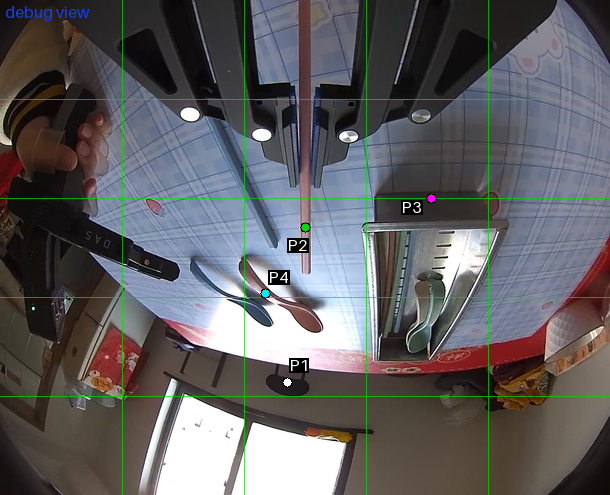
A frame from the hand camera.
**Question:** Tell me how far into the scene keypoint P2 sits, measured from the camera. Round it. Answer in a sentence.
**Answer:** From the lens, keypoint P2 is about 0.15m away.

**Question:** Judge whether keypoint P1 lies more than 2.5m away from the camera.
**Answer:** nope

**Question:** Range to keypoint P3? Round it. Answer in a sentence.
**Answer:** The camera is separated from keypoint P3 by 0.14m.

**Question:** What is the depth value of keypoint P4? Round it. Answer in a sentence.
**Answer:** The depth at keypoint P4 is 0.26m.

